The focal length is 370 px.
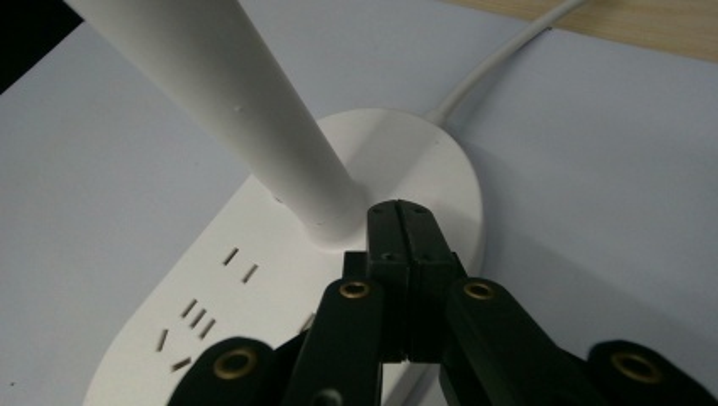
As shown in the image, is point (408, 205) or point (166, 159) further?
point (166, 159)

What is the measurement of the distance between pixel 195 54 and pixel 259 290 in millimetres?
90

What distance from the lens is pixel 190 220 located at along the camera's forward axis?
0.200m

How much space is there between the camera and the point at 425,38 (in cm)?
20.6

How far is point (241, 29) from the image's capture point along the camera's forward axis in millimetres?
67

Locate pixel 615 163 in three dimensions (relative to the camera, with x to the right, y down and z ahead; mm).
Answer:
(100, -15, 143)

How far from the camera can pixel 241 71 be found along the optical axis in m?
0.070

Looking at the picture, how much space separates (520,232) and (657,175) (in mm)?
54

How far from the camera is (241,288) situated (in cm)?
13.5

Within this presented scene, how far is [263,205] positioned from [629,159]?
0.145m

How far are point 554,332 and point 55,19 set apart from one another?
532 mm

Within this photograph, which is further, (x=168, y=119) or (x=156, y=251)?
(x=168, y=119)

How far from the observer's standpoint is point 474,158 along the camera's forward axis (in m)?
0.164

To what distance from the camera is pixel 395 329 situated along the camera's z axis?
0.075m

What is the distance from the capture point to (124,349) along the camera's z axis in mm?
140

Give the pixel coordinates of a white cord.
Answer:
(500, 58)

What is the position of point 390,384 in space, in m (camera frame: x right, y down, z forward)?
(0.009, 0.052, 0.105)

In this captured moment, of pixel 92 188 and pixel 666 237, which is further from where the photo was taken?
pixel 92 188
